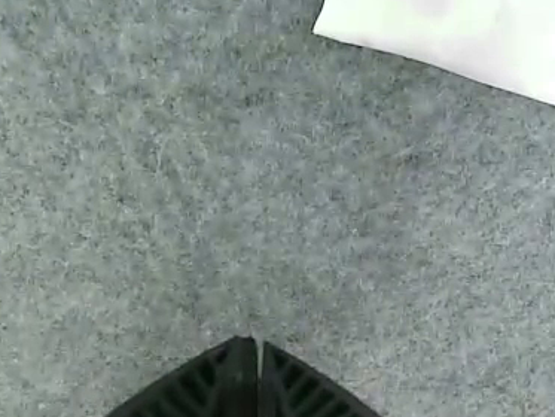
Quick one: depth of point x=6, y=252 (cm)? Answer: 24 centimeters
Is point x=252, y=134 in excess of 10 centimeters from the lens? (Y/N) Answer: Y
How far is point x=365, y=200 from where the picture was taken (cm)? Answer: 24 centimeters
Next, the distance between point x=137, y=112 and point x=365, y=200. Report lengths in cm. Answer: 8 centimeters
